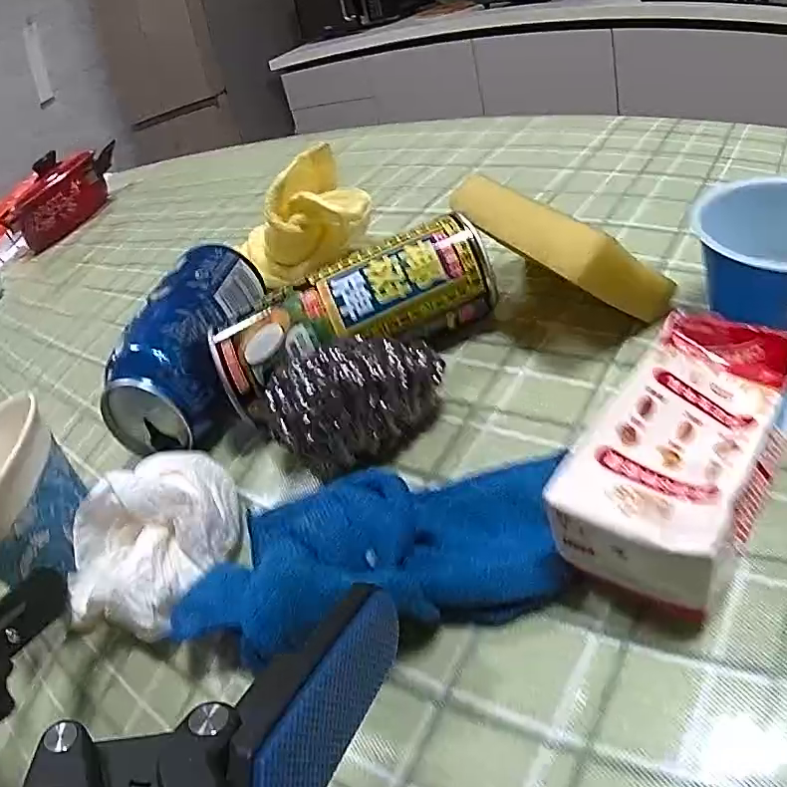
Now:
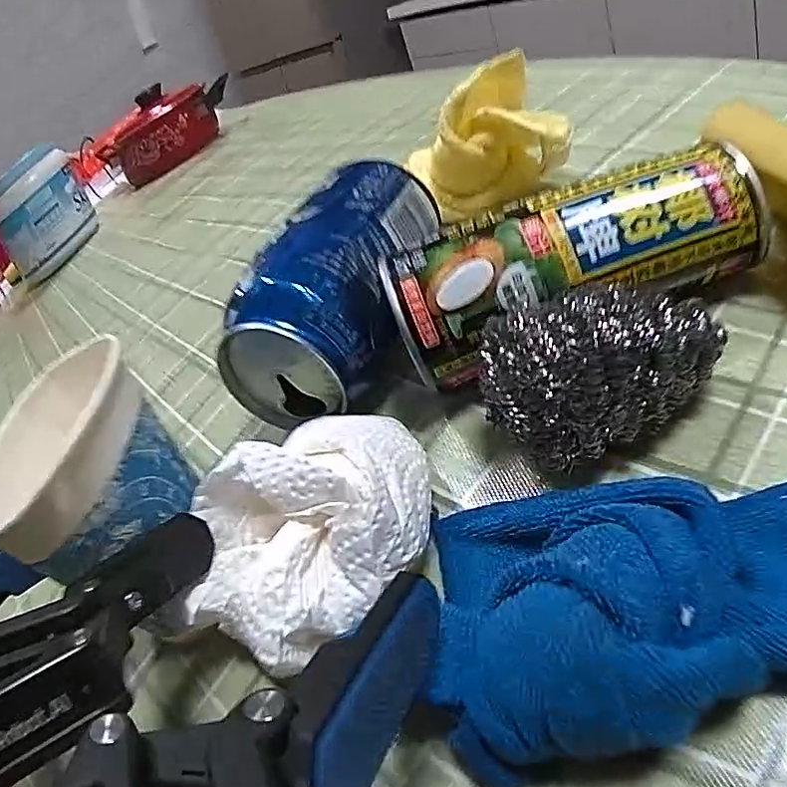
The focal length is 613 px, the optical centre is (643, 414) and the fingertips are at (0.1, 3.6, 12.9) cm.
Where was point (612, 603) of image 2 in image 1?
[318, 548]
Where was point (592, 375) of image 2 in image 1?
[337, 404]
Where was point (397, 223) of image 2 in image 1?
[228, 296]
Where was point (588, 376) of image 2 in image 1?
[334, 405]
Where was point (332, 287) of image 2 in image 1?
[177, 350]
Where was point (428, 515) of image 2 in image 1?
[240, 513]
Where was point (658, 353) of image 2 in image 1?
[384, 384]
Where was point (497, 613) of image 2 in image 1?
[264, 564]
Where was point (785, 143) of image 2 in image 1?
[503, 208]
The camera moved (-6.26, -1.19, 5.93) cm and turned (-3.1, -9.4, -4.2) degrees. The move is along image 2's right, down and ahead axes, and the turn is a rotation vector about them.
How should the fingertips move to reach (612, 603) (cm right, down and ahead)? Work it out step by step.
Match in image 1: (318, 548)
Lens distortion: too large to triangulate
Estimated depth ~ 10.9 cm
Right of the camera = (x - centre x) * depth / focal length = (612 - 643) * 10.9 / 613 = -0.6 cm
Down from the camera = (y - centre y) * depth / focal length = (603 - 414) * 10.9 / 613 = 3.4 cm
From the fingertips = (right, down, depth) - fingertips = (-0.6, 3.4, 10.9) - (0.1, 3.6, 12.9) = (-0.7, -0.2, -2.0) cm
Would closing now pinch that exact spot? yes
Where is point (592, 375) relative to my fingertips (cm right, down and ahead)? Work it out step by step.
Match in image 1: (337, 404)
Lens distortion: too large to triangulate
Estimated depth ~ 15.8 cm
Right of the camera = (x - centre x) * depth / focal length = (592 - 643) * 15.8 / 613 = -1.3 cm
Down from the camera = (y - centre y) * depth / focal length = (375 - 414) * 15.8 / 613 = -1.0 cm
From the fingertips = (right, down, depth) - fingertips = (-1.3, -1.0, 15.8) - (0.1, 3.6, 12.9) = (-1.4, -4.6, 2.9) cm
Would closing now pinch that exact spot? no
